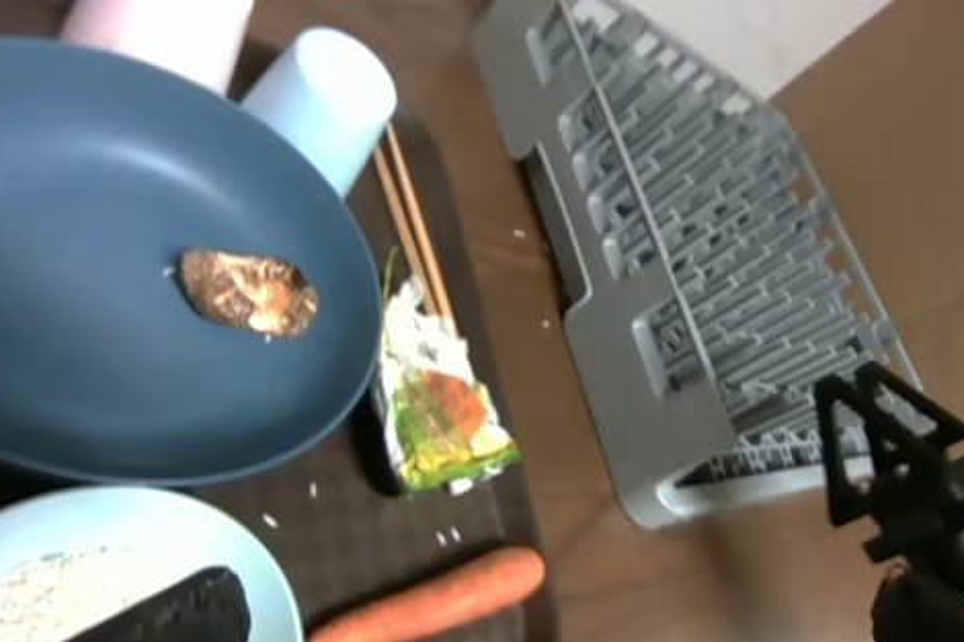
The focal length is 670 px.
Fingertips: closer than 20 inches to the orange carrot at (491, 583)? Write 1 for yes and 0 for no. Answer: 1
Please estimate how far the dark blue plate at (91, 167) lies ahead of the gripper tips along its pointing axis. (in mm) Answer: 237 millimetres
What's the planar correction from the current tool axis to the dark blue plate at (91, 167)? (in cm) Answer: left 21.6 centimetres / up 2.4 centimetres
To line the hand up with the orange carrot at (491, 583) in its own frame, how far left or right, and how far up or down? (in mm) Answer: left 39 millimetres / down 172 millimetres
